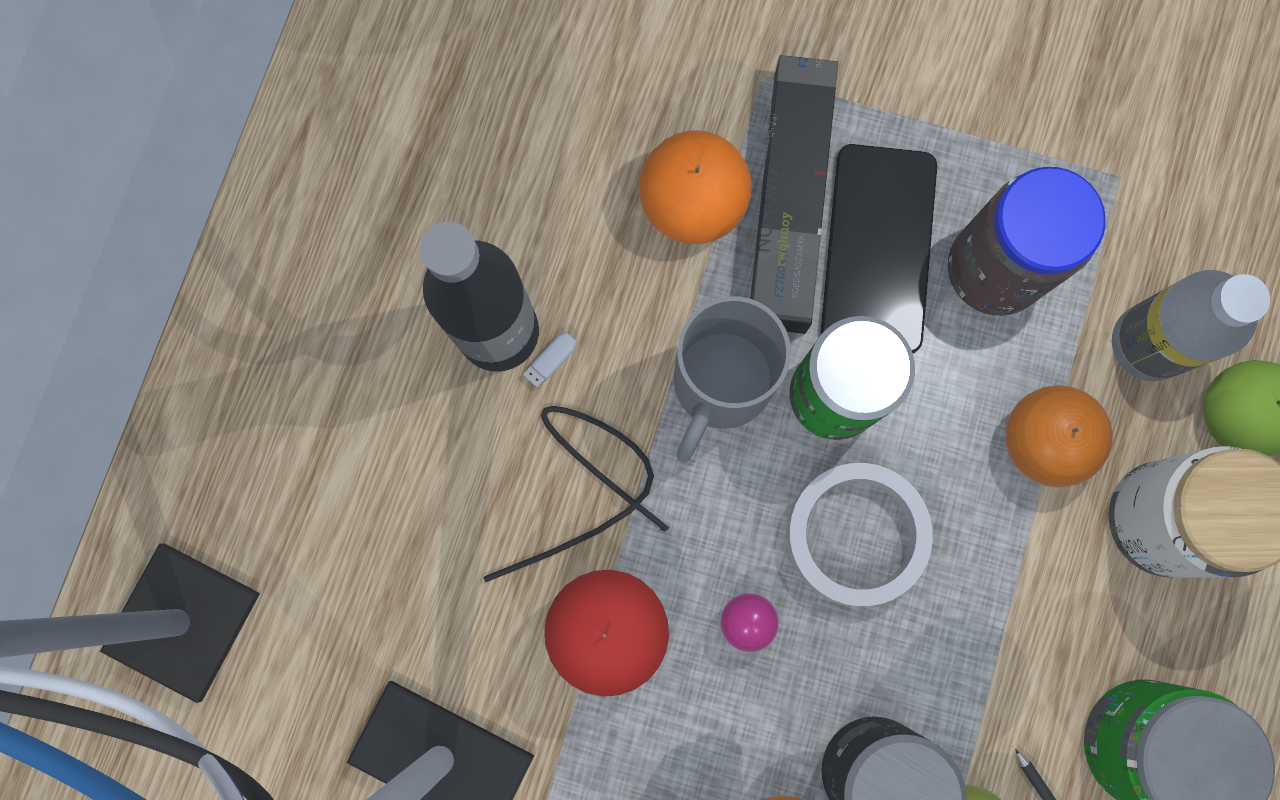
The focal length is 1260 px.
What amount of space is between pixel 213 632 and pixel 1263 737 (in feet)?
2.244

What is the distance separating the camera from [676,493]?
89.6 cm

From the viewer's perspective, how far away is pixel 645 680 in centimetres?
83.0

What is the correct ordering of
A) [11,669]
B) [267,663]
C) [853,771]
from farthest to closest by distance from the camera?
1. [267,663]
2. [853,771]
3. [11,669]

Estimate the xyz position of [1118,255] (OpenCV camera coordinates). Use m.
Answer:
(0.349, -0.105, 0.919)

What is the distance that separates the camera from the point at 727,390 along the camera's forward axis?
902mm

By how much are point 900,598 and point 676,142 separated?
35.4 cm

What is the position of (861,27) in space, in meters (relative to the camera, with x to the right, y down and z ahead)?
(0.166, -0.279, 0.945)

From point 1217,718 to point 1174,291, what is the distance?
0.268 m

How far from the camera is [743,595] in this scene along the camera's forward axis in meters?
0.860

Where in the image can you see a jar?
(1200, 514)

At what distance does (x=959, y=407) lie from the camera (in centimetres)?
90.4

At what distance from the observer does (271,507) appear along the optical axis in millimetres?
898

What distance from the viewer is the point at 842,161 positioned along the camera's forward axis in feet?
3.022

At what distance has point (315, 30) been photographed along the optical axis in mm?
947

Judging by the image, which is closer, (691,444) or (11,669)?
(11,669)

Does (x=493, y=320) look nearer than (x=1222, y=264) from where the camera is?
Yes

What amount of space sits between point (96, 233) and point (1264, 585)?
4.858 ft

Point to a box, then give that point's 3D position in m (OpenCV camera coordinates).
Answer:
(794, 189), at (0.109, -0.148, 0.888)
